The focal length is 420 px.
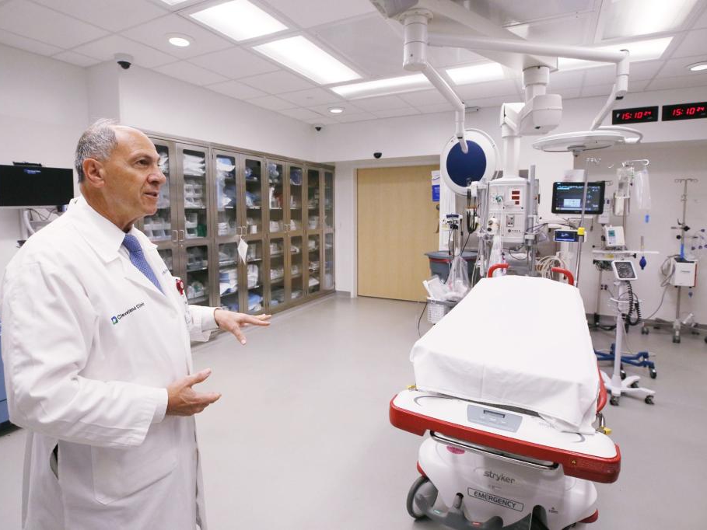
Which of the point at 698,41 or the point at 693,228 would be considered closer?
the point at 698,41

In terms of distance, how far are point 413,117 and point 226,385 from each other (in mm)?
4193

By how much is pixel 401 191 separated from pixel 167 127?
3.56 m

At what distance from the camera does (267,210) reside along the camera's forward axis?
17.9 feet

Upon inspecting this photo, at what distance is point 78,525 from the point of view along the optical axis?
111cm

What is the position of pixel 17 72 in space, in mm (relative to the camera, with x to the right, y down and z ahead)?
(-2713, -1554, 3348)

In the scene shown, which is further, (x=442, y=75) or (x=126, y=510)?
(x=442, y=75)

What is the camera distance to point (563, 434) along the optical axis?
135 centimetres

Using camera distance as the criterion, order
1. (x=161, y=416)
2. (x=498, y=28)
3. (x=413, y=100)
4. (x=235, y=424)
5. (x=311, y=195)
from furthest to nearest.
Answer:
(x=311, y=195)
(x=413, y=100)
(x=235, y=424)
(x=498, y=28)
(x=161, y=416)

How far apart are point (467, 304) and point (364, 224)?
490cm

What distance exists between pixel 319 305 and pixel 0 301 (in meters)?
5.39

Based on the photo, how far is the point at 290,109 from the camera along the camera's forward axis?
5365 millimetres

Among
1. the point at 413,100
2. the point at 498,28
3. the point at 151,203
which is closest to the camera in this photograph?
the point at 151,203

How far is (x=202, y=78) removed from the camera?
13.4ft

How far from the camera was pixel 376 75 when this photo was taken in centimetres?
408

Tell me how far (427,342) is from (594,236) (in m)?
4.64

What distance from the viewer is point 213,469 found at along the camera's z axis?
2.39 meters

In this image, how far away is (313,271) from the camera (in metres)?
6.63

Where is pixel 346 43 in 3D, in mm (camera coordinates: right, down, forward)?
(-55, -1747, 3272)

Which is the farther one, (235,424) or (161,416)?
(235,424)

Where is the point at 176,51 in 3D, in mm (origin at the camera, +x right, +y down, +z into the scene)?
(-1445, -1746, 3397)

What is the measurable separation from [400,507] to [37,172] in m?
3.52

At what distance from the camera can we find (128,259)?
1219 mm
